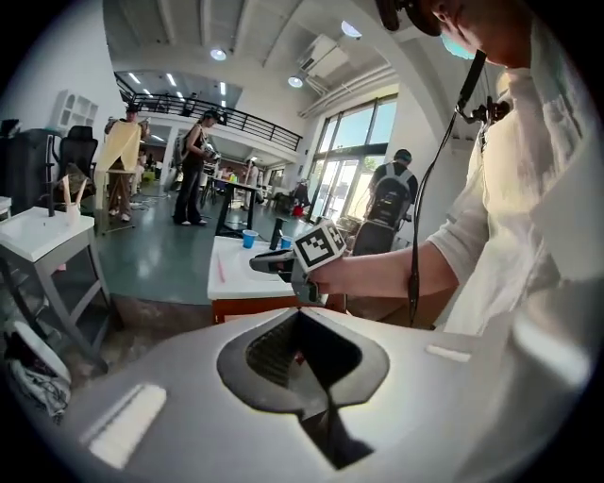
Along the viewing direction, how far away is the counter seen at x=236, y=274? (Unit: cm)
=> Maybe 46.1 cm.
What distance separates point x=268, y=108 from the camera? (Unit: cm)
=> Looks like 442.5 cm.
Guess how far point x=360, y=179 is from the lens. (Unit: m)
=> About 3.451 m.
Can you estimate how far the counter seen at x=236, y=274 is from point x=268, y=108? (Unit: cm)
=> Best guess: 672.1 cm.
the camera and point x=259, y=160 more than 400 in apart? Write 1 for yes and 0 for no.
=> 0
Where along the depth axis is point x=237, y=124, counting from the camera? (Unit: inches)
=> That's 169.9 in.
